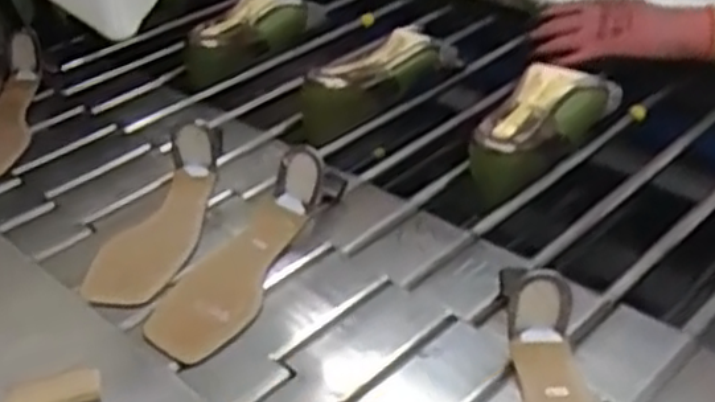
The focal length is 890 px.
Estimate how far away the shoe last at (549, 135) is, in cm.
88.9
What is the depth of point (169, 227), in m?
0.800
